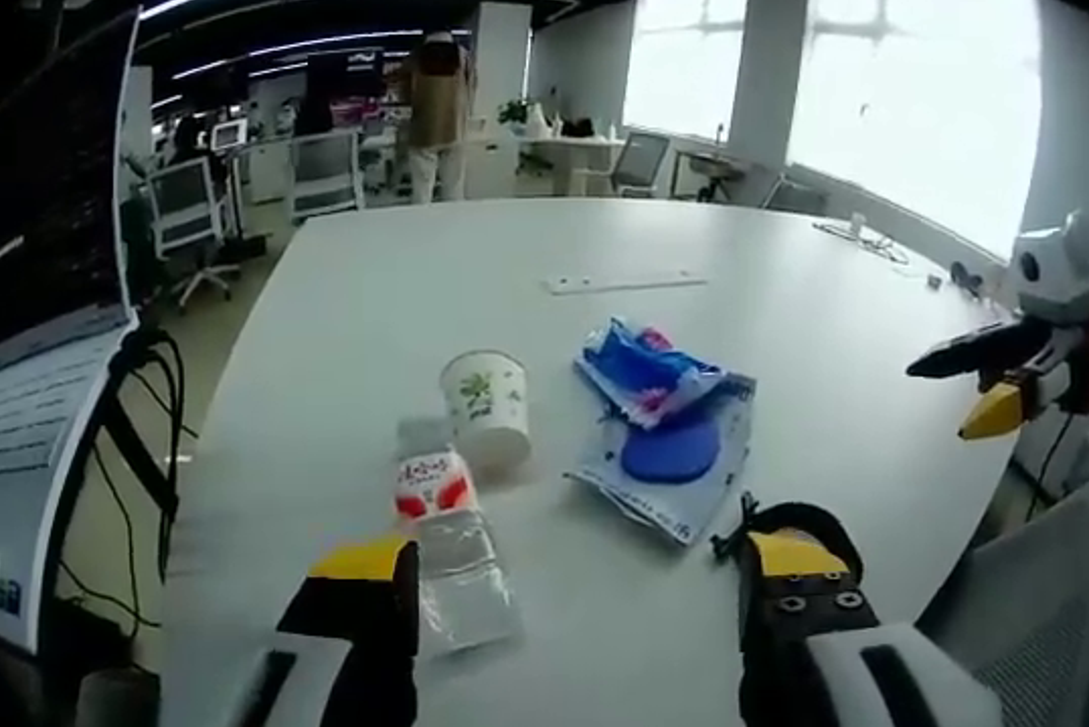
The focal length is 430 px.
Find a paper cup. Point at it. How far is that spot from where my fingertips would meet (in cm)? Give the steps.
Where the fingertips would meet: pixel (571, 521), depth ≈ 12.4 cm
Paper cup: pixel (482, 381), depth ≈ 31.5 cm
Ahead = object depth - fingertip depth = 31.5 - 12.4 = 19.1 cm
Right of the fingertips ≈ -7.0 cm
Down from the fingertips ≈ -3.1 cm
Distance = √(ahead² + right² + down²) = √(19.1² + (-7.0)² + (-3.1)²) = 20.6 cm
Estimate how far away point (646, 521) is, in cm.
26.9
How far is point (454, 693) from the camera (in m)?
0.171
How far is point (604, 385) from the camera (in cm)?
40.4
